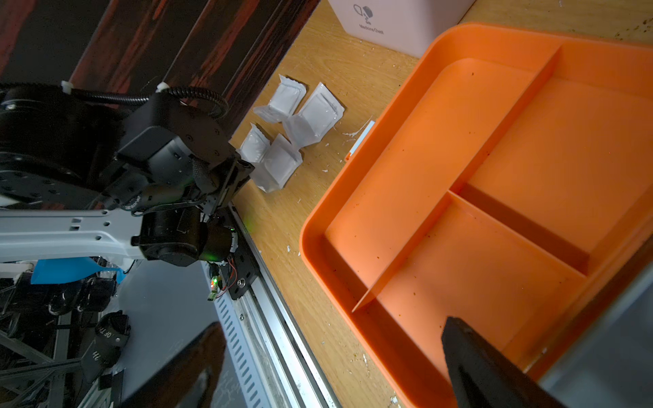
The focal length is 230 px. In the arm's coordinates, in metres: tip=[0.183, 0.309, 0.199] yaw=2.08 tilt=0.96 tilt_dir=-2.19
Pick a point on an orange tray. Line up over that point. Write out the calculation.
Orange tray: at (481, 216)
Spot straight below the gripper: (396, 318)
Error right in the image ≈ 0.064 m
Error up in the image ≈ 0.058 m
Image right, in the arm's axes = (cos(yaw), sin(yaw)) = (cos(2.08), sin(2.08)) = (-0.487, 0.873)
Image up, in the arm's axes = (-sin(yaw), cos(yaw)) = (-0.873, -0.487)
Move = error right × image right + error up × image up = 0.064 × (-0.487, 0.873) + 0.058 × (-0.873, -0.487) = (-0.082, 0.028) m
Goal = tip + move = (0.183, 0.309) + (-0.082, 0.028) = (0.101, 0.337) m
Length of the move = √((-0.082)² + 0.028²) = 0.087 m
Lined up to begin with (within 0.02 m)? 0.087 ≥ 0.02, so no
